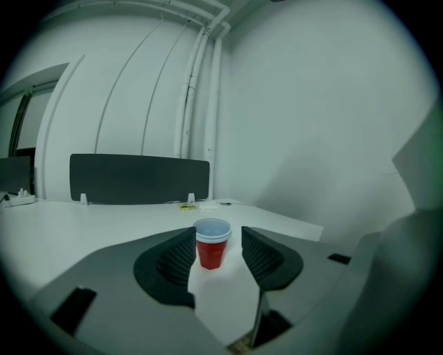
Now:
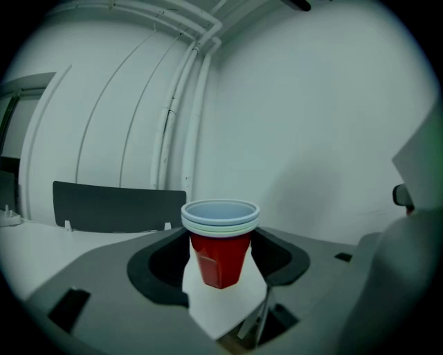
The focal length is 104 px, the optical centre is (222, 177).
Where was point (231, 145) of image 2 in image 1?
[252, 118]
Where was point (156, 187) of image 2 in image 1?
[180, 156]
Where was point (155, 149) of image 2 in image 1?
[177, 120]
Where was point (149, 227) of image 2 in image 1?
[172, 197]
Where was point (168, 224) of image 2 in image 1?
[192, 194]
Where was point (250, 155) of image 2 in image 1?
[273, 124]
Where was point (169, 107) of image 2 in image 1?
[188, 83]
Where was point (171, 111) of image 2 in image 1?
[190, 87]
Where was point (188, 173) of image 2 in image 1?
[210, 145]
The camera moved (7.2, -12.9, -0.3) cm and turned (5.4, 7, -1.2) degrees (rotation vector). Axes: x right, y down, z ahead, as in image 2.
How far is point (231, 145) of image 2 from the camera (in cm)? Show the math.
Match in image 1: (252, 118)
Lens distortion: too large to triangulate
Estimated depth ~ 78.8 cm
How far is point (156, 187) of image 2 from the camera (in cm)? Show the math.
Match in image 1: (180, 156)
Lens distortion: too large to triangulate
Estimated depth ~ 55.7 cm
